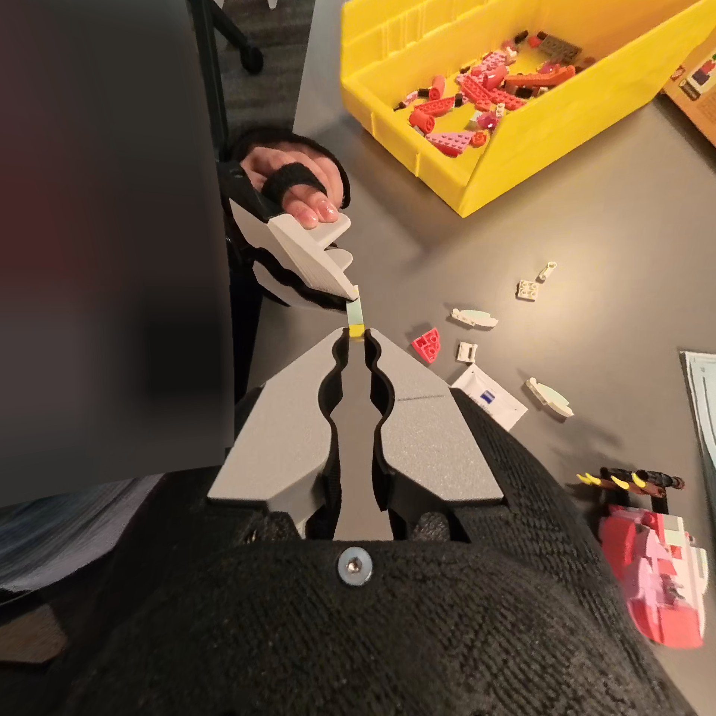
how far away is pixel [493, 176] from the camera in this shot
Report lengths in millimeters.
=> 263 mm
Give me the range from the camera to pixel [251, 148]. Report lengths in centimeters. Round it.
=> 22 cm
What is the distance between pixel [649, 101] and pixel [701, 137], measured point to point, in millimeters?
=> 69 mm
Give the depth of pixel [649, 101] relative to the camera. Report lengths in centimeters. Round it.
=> 33 cm
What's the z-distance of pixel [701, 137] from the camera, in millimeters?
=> 310 mm
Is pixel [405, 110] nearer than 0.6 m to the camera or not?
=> yes
